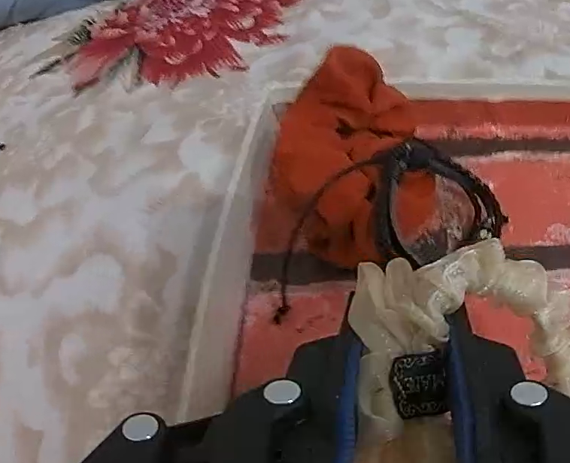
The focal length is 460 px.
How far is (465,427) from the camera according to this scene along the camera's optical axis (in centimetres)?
7.0

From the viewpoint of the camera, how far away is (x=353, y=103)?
0.676 feet

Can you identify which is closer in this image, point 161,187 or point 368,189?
point 368,189

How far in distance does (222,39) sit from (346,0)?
0.415 ft

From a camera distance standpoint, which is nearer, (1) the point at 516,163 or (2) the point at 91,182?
(1) the point at 516,163

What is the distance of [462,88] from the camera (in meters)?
0.240

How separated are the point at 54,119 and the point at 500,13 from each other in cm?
40.7

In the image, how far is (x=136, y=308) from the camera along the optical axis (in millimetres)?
212

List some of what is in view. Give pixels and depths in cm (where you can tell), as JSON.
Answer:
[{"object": "cream scrunchie", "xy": [523, 300], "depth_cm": 11.0}, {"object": "shallow white-rimmed tray", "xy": [224, 255], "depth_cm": 19.1}, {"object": "orange scrunchie", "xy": [344, 141], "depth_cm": 20.4}, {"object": "black cord bracelet", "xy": [442, 194]}]

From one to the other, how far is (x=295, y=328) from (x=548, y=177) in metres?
0.156

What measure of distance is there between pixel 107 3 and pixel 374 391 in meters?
0.609

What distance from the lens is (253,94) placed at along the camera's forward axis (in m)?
0.321

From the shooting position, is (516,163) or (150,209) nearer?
(516,163)

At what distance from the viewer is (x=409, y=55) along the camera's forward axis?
0.322 metres

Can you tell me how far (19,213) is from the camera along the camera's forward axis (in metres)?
0.280

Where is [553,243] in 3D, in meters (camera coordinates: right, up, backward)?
(0.126, -0.007, -0.194)

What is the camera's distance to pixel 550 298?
109 millimetres

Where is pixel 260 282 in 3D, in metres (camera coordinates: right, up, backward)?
(-0.012, -0.023, -0.212)
